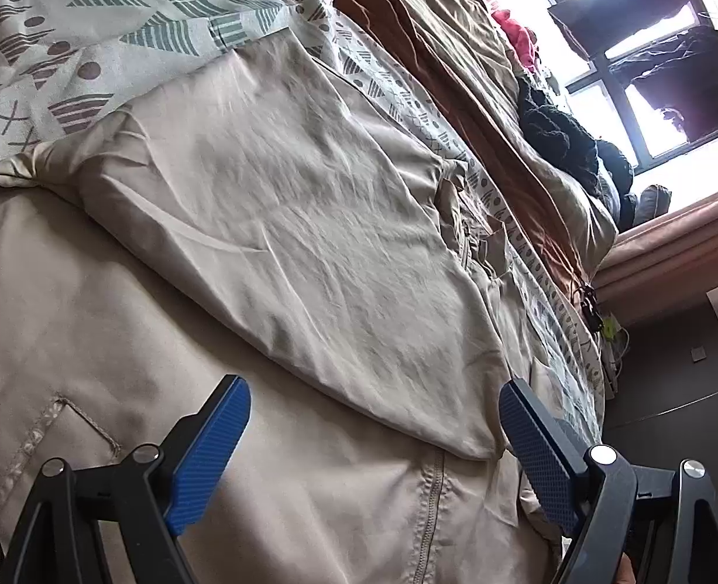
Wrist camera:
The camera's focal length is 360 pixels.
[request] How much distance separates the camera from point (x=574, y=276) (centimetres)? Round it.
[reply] 86 cm
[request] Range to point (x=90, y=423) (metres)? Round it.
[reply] 0.10 m
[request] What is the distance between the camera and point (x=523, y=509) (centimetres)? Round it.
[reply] 32 cm
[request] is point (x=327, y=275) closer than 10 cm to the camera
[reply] nope
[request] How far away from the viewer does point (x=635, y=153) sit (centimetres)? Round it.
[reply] 176 cm
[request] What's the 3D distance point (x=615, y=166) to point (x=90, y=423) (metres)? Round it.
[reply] 2.05 m
